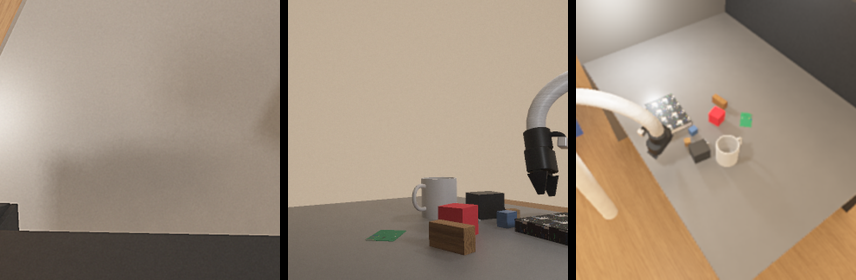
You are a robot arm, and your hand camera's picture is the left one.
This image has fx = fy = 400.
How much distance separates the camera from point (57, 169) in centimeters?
16.1 cm

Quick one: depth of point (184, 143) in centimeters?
16.7 cm

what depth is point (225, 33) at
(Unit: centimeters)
16.6 cm

